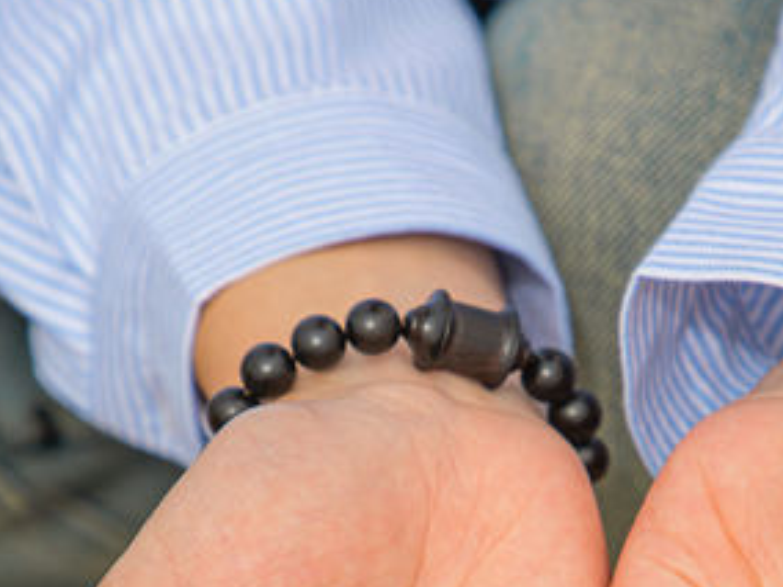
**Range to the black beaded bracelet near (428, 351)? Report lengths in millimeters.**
719 millimeters

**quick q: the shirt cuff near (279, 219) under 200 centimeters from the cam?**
yes

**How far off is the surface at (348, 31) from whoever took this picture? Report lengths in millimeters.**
765 millimeters

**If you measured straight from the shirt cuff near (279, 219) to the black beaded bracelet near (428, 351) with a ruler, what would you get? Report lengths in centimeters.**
5 centimeters

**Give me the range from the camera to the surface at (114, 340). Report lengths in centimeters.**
75 centimeters

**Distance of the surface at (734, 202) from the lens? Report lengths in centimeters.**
71 centimeters

